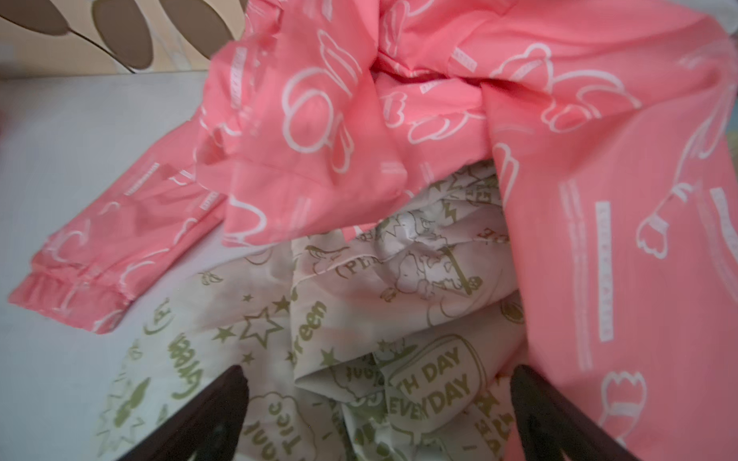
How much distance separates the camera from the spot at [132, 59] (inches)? It's roughly 15.7 in from the lens.
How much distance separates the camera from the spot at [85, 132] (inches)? It's roughly 12.7 in from the lens.
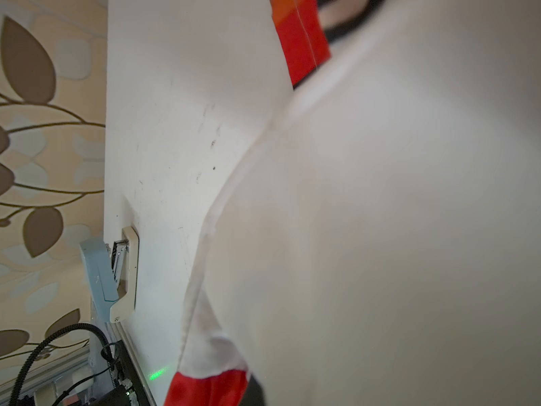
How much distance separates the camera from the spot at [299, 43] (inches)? It's roughly 4.7 in from the lens.
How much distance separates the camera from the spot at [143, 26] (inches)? It's roughly 10.2 in from the lens.
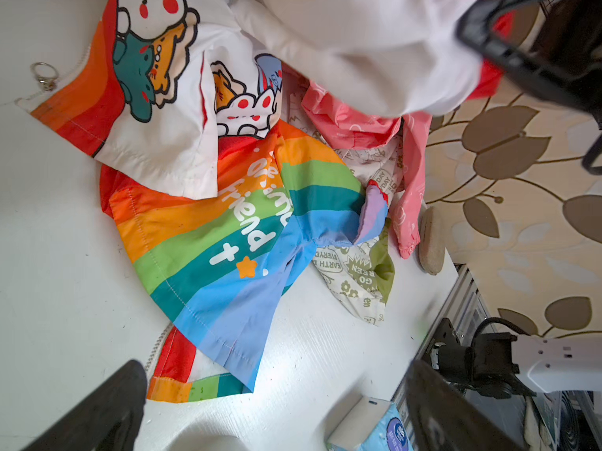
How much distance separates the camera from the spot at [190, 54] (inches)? It's roughly 8.9 in from the lens.
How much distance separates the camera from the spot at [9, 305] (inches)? It's roughly 8.0 in from the lens.
